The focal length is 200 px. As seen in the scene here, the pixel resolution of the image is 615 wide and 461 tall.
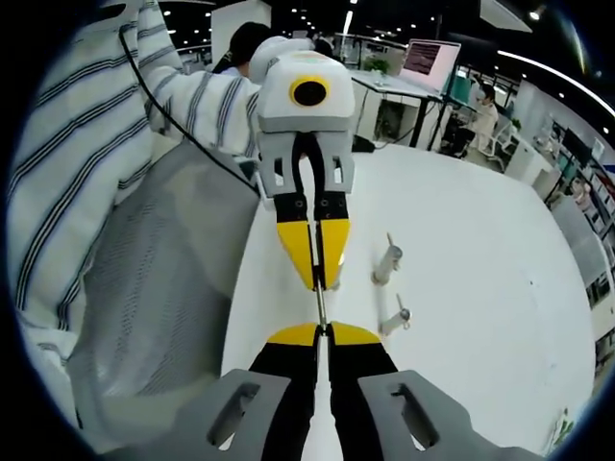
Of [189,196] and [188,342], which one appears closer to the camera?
[188,342]

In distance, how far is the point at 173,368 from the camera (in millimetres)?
147

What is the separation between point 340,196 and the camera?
0.471 ft

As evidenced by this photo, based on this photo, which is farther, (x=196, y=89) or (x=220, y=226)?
(x=220, y=226)

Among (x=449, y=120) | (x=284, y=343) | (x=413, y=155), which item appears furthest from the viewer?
(x=449, y=120)

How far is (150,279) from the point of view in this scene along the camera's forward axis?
6.22 inches

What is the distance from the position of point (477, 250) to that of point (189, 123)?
1.663ft

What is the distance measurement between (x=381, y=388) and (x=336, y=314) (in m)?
0.193

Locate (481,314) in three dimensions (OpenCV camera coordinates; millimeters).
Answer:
(257, 127, 223)

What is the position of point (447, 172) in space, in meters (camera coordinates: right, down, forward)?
(0.367, -0.176, 0.478)

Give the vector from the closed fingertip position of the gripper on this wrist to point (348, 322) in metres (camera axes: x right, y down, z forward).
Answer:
(0.032, 0.045, 0.101)

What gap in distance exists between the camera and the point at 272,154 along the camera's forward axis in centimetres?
14.7

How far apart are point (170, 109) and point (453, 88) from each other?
6.515 ft

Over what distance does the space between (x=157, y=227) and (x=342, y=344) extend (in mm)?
224

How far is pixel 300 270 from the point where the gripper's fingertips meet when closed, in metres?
0.042

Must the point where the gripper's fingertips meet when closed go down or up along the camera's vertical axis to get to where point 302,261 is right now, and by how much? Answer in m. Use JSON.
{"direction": "up", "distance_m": 0.044}

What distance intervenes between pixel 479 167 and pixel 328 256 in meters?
0.771

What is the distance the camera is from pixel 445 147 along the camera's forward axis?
1794 millimetres

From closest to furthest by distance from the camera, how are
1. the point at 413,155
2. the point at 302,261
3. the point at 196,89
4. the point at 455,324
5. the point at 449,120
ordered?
the point at 302,261
the point at 196,89
the point at 455,324
the point at 413,155
the point at 449,120

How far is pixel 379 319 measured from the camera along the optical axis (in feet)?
0.753

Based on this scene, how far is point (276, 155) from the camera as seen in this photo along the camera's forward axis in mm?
147

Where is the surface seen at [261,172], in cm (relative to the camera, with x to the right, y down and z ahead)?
(-4.3, -4.6, 14.3)

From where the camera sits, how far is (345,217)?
139mm

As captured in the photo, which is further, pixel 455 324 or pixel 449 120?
pixel 449 120

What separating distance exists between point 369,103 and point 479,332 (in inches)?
77.99

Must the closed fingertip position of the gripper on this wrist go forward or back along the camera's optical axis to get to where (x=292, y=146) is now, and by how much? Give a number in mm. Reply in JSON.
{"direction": "forward", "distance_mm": 25}

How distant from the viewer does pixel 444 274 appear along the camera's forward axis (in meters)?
0.272
